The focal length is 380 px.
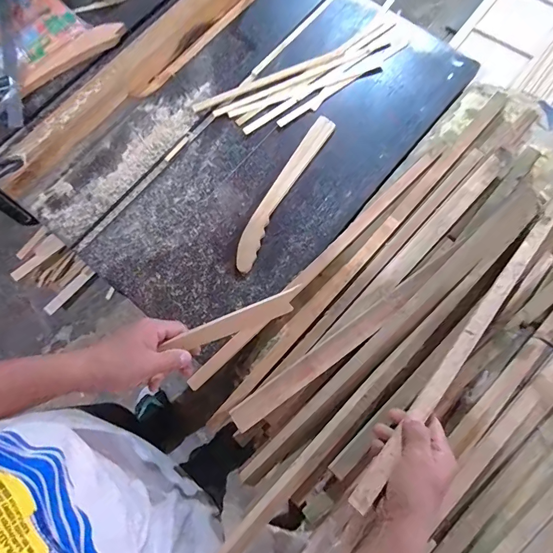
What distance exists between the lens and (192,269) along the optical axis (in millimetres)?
630

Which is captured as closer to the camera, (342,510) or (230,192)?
(342,510)

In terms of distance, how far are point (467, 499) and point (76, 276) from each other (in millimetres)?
1454

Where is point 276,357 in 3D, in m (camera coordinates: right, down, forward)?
(0.000, 0.122, 0.570)

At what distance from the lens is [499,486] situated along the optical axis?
1.709ft

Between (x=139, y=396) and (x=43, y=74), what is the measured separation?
107.6 centimetres

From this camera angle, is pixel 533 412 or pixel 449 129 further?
pixel 449 129

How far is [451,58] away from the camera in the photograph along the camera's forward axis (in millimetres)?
724

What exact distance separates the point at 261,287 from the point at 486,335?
348 mm

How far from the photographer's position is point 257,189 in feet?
2.185

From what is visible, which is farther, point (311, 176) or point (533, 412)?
point (311, 176)

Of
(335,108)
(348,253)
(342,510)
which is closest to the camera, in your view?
(342,510)

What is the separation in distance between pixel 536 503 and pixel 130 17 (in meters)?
1.114

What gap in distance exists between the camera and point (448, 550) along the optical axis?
50.6 centimetres

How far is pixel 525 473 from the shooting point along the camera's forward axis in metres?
0.524

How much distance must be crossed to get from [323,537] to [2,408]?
41.5 cm

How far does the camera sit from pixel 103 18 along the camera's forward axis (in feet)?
2.591

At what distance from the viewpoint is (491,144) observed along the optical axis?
0.671 metres

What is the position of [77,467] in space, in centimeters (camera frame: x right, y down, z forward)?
(-18.2, 17.5, 34.9)

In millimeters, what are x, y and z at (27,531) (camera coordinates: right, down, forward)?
(-172, 176, 263)

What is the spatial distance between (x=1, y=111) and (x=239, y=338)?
634mm

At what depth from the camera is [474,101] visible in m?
0.710

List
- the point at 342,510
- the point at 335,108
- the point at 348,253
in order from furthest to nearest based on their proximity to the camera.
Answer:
the point at 335,108, the point at 348,253, the point at 342,510
